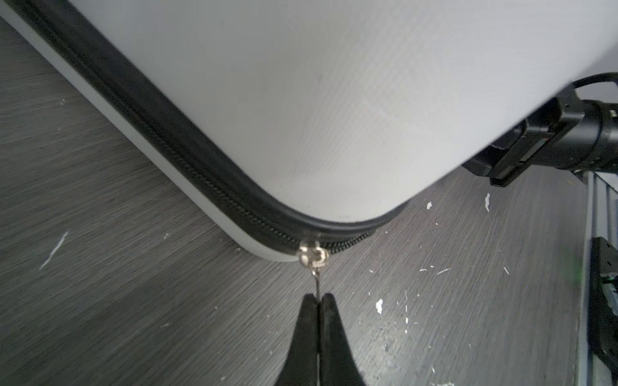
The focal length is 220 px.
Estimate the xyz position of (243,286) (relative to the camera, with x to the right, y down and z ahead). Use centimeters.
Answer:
(-5.5, 7.2, 16.6)

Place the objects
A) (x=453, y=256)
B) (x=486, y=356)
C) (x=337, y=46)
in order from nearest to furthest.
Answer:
(x=337, y=46) → (x=486, y=356) → (x=453, y=256)

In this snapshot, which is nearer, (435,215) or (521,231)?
(435,215)

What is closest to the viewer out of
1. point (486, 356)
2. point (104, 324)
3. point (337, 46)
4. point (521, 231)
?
point (337, 46)

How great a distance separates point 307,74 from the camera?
0.053m

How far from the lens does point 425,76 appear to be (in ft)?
0.168

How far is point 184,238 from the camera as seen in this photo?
16.8 centimetres

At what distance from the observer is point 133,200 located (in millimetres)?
168

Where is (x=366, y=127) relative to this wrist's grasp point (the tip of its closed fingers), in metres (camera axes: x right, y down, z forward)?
(0.014, -0.065, -0.036)

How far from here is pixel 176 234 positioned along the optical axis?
6.59 inches

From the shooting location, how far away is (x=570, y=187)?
415 millimetres

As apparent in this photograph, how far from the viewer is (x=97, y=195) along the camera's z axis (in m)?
0.162

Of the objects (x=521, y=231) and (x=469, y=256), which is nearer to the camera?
(x=469, y=256)

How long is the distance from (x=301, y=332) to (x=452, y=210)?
280 mm

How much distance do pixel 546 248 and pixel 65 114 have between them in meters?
0.569

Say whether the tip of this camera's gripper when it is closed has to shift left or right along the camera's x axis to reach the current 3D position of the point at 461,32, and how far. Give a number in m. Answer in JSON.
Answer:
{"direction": "right", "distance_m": 0.032}

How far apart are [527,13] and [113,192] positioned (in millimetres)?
237

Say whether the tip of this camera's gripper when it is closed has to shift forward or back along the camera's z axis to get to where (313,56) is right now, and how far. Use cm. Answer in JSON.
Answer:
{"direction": "back", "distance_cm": 4.3}

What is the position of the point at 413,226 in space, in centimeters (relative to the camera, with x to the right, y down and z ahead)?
(11.2, 4.4, 24.8)

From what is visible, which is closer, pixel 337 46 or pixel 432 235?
pixel 337 46

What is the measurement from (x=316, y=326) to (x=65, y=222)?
0.622 ft

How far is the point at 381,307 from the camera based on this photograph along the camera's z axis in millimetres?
194

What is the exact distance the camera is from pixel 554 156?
19.6cm

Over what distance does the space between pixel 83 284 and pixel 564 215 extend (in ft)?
1.997

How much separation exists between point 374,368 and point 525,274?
24.2cm

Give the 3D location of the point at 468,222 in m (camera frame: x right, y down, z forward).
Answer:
(0.198, 0.045, 0.280)

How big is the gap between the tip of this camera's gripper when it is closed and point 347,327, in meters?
0.104
